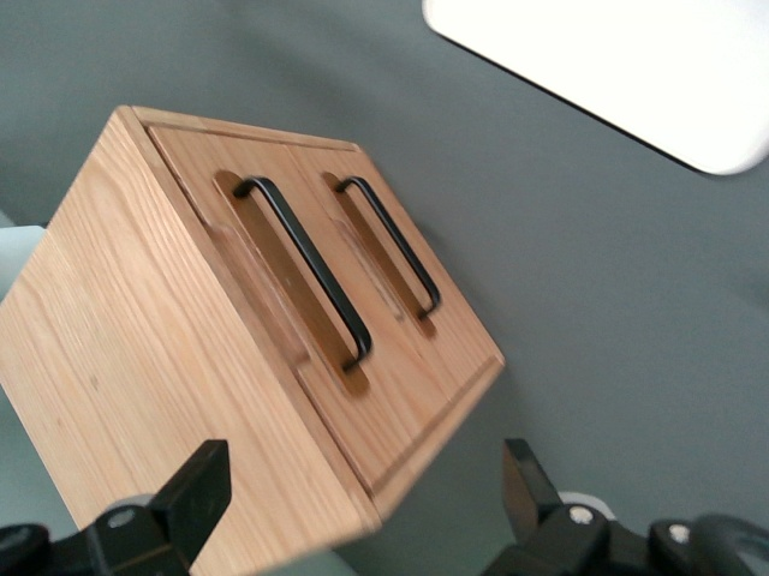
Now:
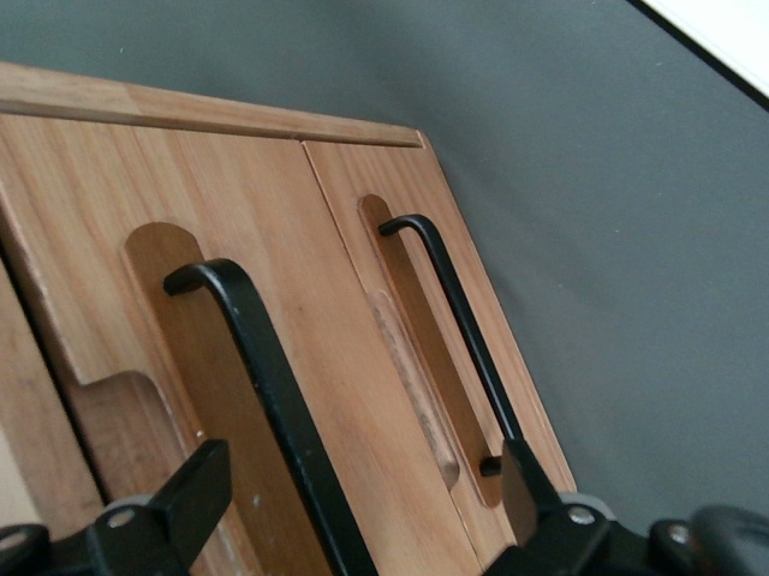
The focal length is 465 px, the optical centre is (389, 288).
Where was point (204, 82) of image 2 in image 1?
hidden
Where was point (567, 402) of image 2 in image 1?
[490, 303]
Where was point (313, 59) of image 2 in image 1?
[279, 116]
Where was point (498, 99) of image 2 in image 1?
[400, 115]
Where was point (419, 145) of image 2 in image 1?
[355, 150]
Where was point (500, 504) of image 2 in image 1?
[441, 346]
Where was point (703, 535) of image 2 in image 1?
on the gripper
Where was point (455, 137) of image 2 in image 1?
[380, 145]
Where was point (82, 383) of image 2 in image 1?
[209, 225]
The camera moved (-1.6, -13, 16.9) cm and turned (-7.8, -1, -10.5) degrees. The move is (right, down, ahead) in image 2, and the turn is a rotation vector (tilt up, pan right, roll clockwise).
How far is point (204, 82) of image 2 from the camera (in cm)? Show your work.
In image 1: hidden, so can't triangulate
Depth by eye ≈ 50.5 cm
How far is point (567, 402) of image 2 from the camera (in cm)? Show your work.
In image 1: (490, 303)
Lens distortion: small
With the camera's turn undone = (490, 303) rotated by (7.8, 1, 10.5) degrees = (500, 259)
Shift in y = 259 - 402 = -143 px
Pixels from centre = 259 - 288 = -29 px
Depth = (focal length * move down - pixels from centre * move ahead) / shift = (465 * (-13) - (-29) * 16.9) / (-143) = (-6045 - (-490.1)) / (-143) = -5554.9 / (-143) = 38.8 cm
